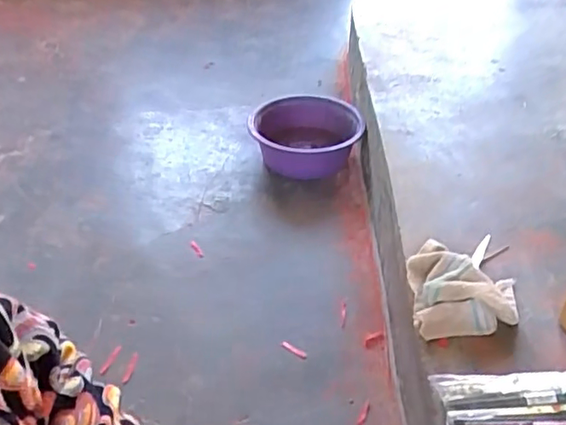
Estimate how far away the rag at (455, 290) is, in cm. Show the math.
Edges: (407, 281), (514, 281)
Physical span: about 15.6 cm
Span in pixels = 514 - 407 = 107 px
Focal length: about 560 px
Distance = focal length * physical span / span in pixels = 560 * 15.6 / 107 = 81.6 cm
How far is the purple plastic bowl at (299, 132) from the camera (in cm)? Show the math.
Edges: (247, 127), (365, 127)
Physical span: about 28.8 cm
Span in pixels = 365 - 247 = 118 px
Distance = focal length * physical span / span in pixels = 560 * 28.8 / 118 = 136.7 cm
